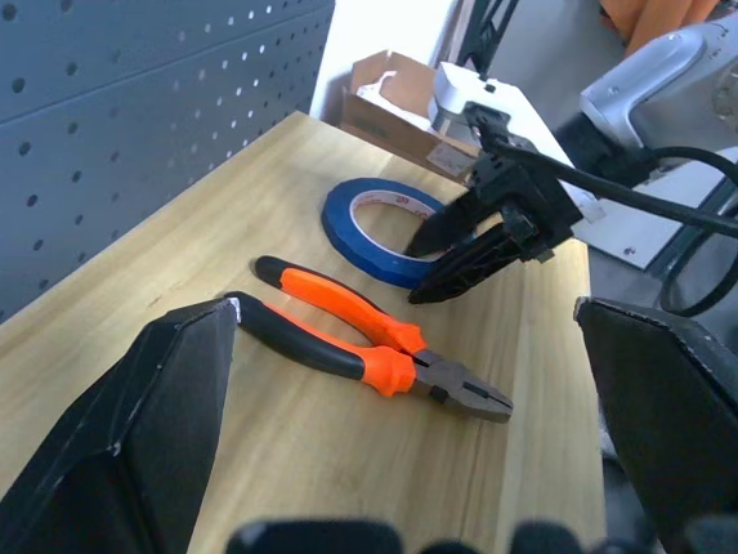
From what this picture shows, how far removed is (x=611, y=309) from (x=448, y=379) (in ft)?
0.570

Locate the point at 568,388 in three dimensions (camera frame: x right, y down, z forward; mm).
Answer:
(122, 68, 309)

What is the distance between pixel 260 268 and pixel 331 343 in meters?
0.068

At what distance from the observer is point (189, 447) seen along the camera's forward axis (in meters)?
0.076

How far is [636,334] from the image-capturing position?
8.3cm

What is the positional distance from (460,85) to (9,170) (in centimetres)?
19.3

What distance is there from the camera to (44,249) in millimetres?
228

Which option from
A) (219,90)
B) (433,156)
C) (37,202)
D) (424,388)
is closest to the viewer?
(37,202)

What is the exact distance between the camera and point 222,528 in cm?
19.4

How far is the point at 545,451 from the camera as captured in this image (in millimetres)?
270

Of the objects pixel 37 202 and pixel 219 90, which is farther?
pixel 219 90

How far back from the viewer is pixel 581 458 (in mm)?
274

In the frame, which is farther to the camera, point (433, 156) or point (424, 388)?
point (433, 156)

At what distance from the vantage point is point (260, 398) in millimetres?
239

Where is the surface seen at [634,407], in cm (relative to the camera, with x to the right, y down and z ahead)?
(4.4, 2.2, 8.3)

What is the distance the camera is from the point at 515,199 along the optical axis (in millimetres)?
274

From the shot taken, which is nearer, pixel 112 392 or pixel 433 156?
pixel 112 392

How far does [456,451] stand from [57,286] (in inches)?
8.40

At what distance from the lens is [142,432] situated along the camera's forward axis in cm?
6.3

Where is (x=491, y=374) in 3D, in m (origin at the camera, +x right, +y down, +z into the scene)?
(0.071, 0.057, 0.297)

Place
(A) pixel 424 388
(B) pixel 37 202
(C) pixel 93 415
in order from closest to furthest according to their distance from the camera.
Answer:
(C) pixel 93 415 < (B) pixel 37 202 < (A) pixel 424 388

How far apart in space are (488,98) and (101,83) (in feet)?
0.574

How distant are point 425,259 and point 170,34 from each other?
7.84 inches
